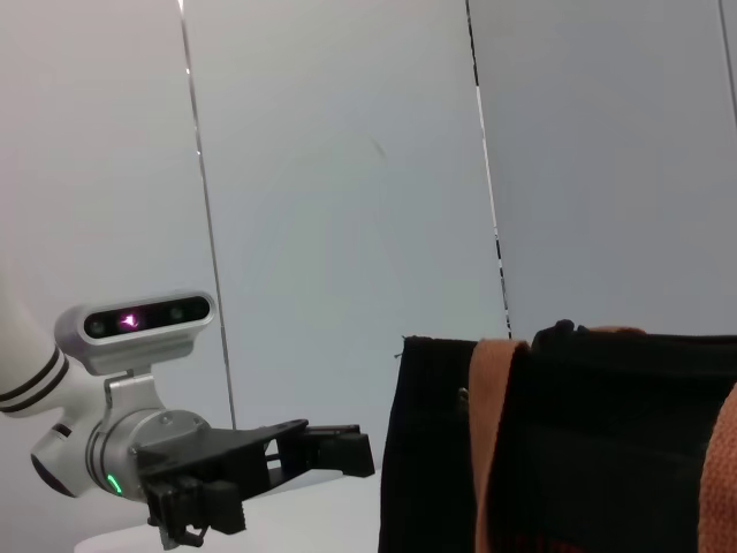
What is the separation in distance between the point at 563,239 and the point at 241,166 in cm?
40.9

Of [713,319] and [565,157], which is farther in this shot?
[565,157]

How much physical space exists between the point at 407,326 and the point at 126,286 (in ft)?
1.170

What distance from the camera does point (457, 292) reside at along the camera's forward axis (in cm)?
95.7

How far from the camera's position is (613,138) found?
2.531ft

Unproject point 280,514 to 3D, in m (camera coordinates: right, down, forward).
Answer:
(-0.110, 0.272, 0.806)

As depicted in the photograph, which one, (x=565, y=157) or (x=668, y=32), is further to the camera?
(x=565, y=157)

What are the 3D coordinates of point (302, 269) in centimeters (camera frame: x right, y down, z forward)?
(-9.4, -1.1, 88.7)

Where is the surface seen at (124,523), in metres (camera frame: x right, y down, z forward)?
(-0.287, 0.280, 0.804)

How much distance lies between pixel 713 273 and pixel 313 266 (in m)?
0.457

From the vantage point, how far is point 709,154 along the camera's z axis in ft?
2.190

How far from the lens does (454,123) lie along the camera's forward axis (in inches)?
38.00

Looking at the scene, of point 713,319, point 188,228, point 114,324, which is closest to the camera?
point 114,324

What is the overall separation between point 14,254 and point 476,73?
2.071 ft

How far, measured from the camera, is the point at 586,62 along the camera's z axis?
31.21 inches

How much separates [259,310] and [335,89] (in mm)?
303

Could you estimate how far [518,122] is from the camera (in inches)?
35.98

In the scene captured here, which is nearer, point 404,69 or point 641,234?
point 641,234

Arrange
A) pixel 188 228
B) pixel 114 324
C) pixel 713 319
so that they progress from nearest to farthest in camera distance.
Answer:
pixel 114 324, pixel 713 319, pixel 188 228

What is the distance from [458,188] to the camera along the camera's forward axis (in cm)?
96.3

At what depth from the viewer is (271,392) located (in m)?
0.871

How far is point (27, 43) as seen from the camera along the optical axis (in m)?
0.790

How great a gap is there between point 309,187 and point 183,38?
23.0cm
